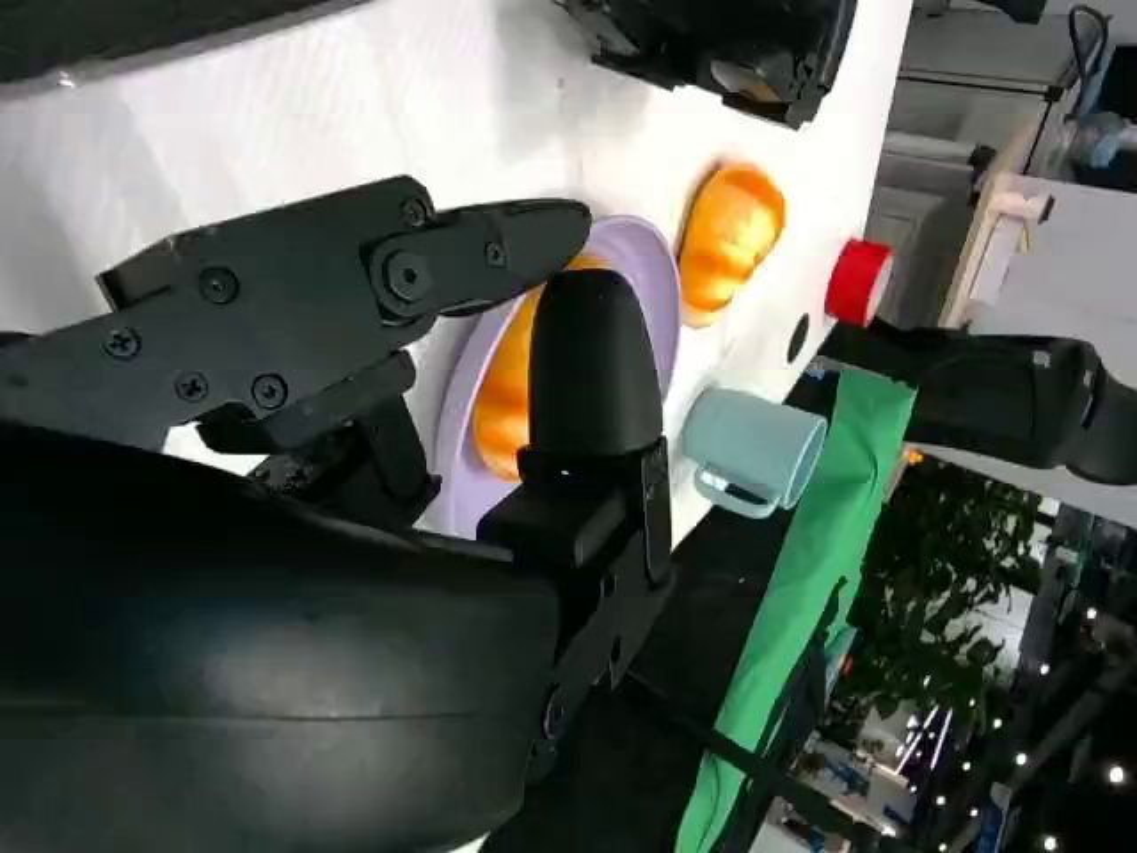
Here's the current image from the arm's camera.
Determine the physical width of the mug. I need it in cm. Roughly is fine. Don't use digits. Eleven centimetres.
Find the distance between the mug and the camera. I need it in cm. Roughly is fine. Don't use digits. Fifty-two centimetres.
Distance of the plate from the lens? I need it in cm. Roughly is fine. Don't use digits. Thirty-seven centimetres.
